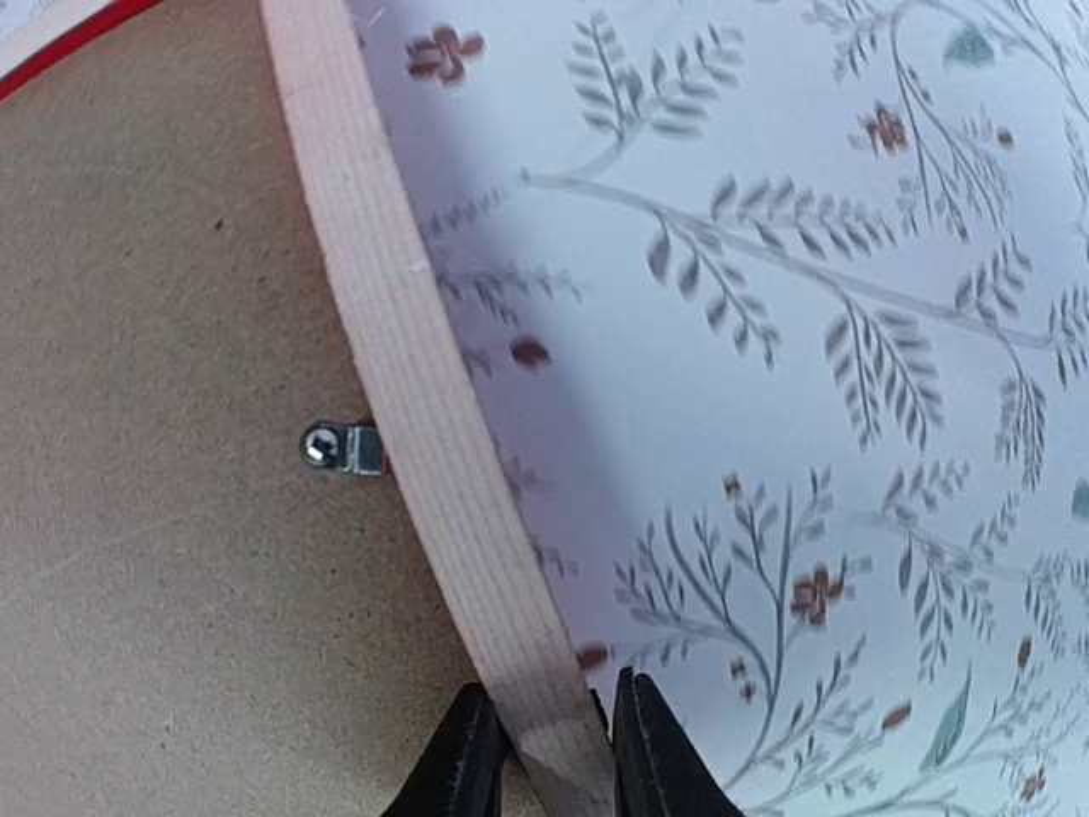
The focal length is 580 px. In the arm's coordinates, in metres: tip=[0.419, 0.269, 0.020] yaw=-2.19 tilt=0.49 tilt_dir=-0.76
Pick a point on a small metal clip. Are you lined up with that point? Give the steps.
Small metal clip: at (349, 450)
Going straight down, the gripper lands at: (555, 702)
Offset right in the image ~ -0.034 m
Offset up in the image ~ 0.046 m
Image right, in the arm's axes = (cos(yaw), sin(yaw)) = (cos(-2.19), sin(-2.19)) = (-0.580, -0.814)
Image up, in the arm's axes = (-sin(yaw), cos(yaw)) = (0.814, -0.580)
Move = offset right * image right + offset up * image up = -0.034 * (-0.580, -0.814) + 0.046 * (0.814, -0.580) = (0.057, 0.001) m
New position = tip + move = (0.419, 0.269) + (0.057, 0.001) = (0.476, 0.270) m
Distance to move = sqrt(0.057**2 + 0.001**2) = 0.057 m
Lined up (within 0.02 m)? 0.057 >= 0.02, so no
